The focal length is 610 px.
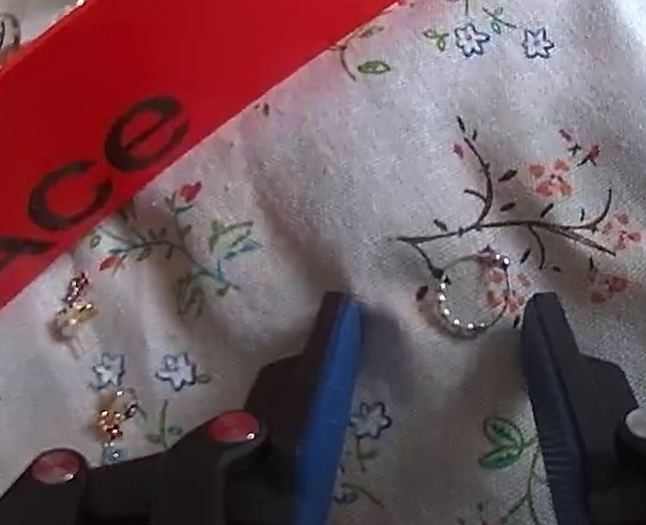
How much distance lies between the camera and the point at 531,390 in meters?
0.102

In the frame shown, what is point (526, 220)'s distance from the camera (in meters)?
0.127

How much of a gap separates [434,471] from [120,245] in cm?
9.0

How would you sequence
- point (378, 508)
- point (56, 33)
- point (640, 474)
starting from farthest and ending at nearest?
1. point (378, 508)
2. point (56, 33)
3. point (640, 474)

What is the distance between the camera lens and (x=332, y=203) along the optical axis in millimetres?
133

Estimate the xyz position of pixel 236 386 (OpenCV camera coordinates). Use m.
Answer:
(-0.019, 0.027, 0.130)

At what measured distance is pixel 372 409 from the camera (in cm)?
11.8

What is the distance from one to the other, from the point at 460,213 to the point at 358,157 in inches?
1.04

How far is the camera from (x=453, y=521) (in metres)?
0.108

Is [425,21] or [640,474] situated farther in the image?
[425,21]

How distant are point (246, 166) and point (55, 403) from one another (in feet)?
0.244

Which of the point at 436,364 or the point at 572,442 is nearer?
the point at 572,442

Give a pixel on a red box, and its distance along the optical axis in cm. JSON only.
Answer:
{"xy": [228, 16], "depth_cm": 11.7}

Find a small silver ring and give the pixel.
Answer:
[463, 300]

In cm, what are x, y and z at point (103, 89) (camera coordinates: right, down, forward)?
(-4.4, -3.2, 11.1)

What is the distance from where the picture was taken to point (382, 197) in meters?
0.133

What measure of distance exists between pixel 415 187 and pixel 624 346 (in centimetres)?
5.8

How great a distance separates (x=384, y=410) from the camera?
4.64 inches

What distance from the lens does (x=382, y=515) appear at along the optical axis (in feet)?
0.372
